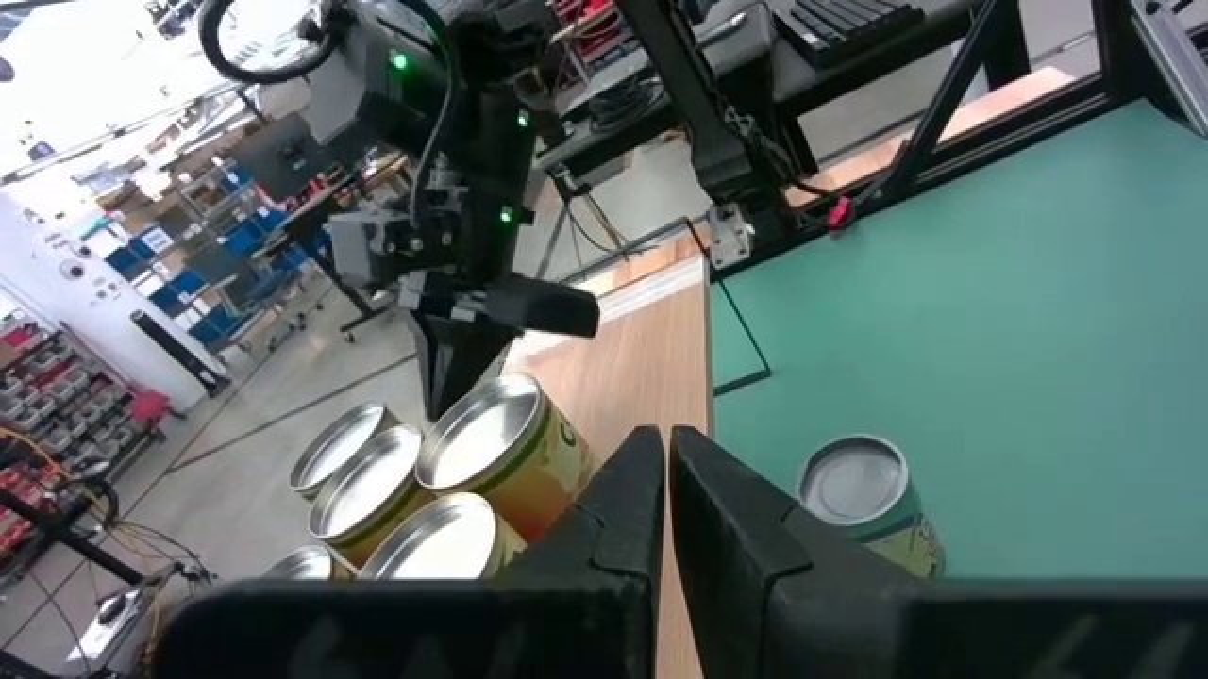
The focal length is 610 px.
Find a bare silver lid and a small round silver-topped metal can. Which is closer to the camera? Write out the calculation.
Bare silver lid: pixel (487, 417), depth ≈ 28.0 cm
Small round silver-topped metal can: pixel (367, 421), depth ≈ 35.3 cm
Comparison: 28.0 < 35.3
Closer to the camera: bare silver lid
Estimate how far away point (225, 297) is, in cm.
525.8
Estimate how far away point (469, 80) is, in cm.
35.0
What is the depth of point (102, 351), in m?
4.945
